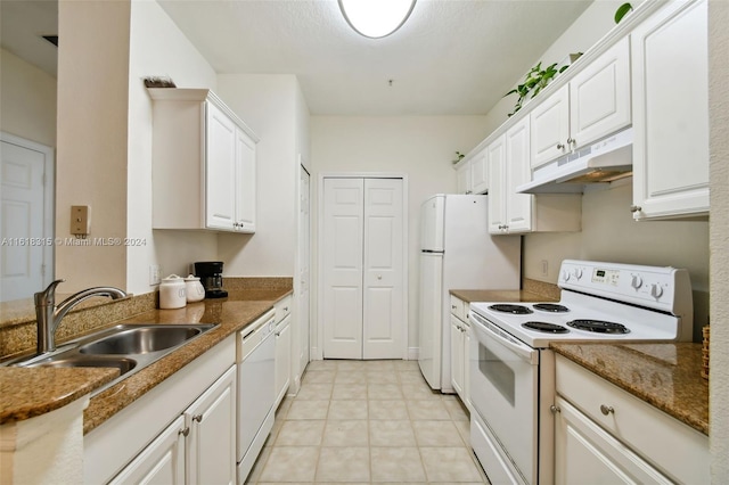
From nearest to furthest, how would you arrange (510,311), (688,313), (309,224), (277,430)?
(688,313) < (510,311) < (277,430) < (309,224)

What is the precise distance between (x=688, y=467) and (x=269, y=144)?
9.41 feet

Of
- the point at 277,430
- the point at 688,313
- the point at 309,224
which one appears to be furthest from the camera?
the point at 309,224

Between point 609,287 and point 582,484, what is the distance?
96cm

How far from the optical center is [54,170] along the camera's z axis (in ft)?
7.67

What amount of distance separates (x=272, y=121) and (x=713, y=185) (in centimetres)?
272

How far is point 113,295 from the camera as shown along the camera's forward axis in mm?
1121

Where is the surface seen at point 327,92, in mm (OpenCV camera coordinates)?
(-355, -1437, 3027)

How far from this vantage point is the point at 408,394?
2.74m

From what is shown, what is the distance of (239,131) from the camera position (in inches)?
92.4

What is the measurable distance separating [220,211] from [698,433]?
2.28 meters

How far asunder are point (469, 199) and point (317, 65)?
5.55ft

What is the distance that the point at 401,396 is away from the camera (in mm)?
2699

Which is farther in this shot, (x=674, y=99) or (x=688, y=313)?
(x=688, y=313)

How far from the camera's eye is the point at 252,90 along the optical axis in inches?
107

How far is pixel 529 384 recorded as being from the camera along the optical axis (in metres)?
1.31

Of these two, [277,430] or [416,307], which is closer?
[277,430]

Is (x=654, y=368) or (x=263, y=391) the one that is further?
(x=263, y=391)

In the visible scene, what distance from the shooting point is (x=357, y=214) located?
3.54 m

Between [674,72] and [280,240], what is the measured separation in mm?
2466

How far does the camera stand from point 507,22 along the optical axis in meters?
2.04

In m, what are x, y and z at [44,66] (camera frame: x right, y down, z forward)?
(-2.38, -1.31, 2.36)

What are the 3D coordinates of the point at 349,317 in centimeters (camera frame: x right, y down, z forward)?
(-17, 84, 355)
